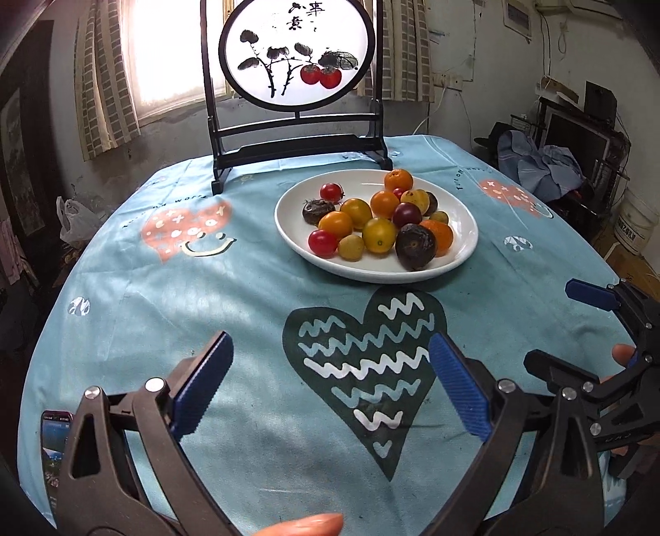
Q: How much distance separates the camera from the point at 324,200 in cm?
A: around 32.3 cm
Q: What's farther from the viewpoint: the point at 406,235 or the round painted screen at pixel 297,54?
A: the round painted screen at pixel 297,54
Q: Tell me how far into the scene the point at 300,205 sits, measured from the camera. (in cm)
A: around 34.6 cm
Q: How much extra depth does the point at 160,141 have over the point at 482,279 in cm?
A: around 63.2 cm
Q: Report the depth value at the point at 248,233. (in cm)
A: around 32.5 cm
